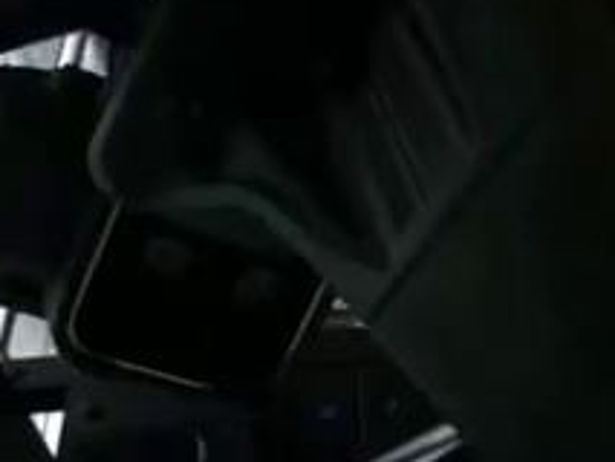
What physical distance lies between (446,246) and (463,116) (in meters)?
0.013

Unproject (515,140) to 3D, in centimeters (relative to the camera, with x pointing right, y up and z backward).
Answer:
(1.9, 0.8, -8.9)

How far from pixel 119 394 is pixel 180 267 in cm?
20.9

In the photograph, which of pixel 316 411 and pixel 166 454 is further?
pixel 316 411

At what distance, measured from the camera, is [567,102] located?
3.44 inches

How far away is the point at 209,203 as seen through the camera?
4.78 inches

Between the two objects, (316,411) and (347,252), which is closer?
(347,252)

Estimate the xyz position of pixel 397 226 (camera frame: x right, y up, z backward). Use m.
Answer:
(0.009, 0.000, -0.100)

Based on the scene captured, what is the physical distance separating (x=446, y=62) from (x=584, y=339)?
0.032 metres

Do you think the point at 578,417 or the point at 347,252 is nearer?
the point at 578,417

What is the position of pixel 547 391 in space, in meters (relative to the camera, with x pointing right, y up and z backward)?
(0.021, -0.014, -0.083)

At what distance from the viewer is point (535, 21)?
0.299 ft

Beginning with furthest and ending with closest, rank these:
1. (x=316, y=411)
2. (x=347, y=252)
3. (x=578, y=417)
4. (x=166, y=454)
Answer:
(x=316, y=411) > (x=166, y=454) > (x=347, y=252) > (x=578, y=417)

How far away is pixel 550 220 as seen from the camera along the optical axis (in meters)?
0.085

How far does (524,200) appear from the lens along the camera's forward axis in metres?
0.087

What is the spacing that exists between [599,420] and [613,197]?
20 millimetres

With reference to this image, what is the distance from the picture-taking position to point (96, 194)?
16.4cm

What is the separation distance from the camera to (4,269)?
0.547 feet

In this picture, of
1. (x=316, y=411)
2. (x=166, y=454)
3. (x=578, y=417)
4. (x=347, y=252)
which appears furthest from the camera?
(x=316, y=411)

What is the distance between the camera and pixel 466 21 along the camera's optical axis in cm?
9.5

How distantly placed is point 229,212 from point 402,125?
0.037m

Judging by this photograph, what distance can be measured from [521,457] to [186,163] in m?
0.057

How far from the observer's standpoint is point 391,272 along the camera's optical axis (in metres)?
0.098
